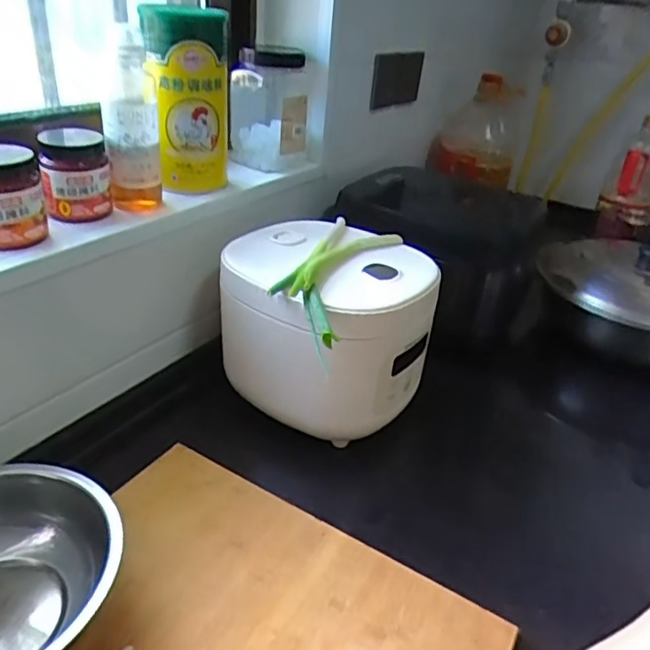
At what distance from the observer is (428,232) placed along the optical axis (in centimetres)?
71.3

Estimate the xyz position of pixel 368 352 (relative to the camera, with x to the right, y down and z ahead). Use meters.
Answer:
(0.044, 0.027, 0.570)

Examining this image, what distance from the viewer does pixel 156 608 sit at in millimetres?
471

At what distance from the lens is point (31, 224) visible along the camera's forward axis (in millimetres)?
548

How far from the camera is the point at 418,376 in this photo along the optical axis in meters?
0.65

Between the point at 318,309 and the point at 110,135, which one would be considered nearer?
the point at 318,309

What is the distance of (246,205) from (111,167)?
200 mm

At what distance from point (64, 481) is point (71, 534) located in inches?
1.74

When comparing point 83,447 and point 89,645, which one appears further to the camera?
point 83,447

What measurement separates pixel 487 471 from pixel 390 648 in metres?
0.44

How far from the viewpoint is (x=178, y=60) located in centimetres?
64.5

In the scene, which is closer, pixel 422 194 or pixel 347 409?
pixel 347 409

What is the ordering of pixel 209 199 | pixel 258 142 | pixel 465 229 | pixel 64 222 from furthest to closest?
pixel 465 229 → pixel 258 142 → pixel 209 199 → pixel 64 222

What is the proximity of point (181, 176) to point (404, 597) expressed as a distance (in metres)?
0.54

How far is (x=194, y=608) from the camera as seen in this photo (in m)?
0.47

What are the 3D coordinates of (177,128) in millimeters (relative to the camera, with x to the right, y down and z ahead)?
(-177, -235, 679)

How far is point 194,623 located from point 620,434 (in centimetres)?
71.3

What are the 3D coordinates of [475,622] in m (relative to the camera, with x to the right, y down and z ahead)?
(0.125, 0.246, 0.471)

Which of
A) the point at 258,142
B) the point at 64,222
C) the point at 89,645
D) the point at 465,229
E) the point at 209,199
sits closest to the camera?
the point at 89,645

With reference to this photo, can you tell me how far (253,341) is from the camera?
24.84 inches

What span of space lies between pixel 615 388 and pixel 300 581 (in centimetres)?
59.7

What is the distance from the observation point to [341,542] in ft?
1.73

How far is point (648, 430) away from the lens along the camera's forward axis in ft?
2.91
